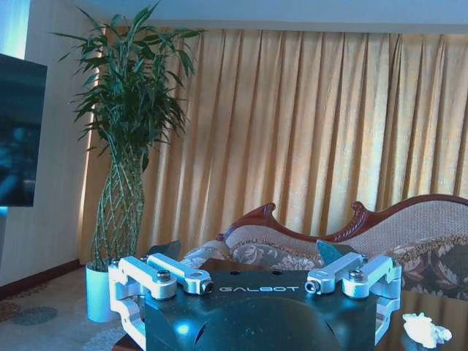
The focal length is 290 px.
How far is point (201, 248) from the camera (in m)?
1.688
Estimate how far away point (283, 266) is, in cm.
163.8
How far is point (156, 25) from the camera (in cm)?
251.1
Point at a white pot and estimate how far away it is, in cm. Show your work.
Position in the image: (98, 300)
Edges: (100, 271), (103, 322)
Apparent span = √((103 - 100)² + (322 - 271)²) = 51 px
Real span ≈ 34.8 cm
Depth = focal length × real span / apparent span = 290 × 34.8 / 51 = 197.9 cm
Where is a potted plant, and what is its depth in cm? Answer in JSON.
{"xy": [132, 104], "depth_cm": 188.1}
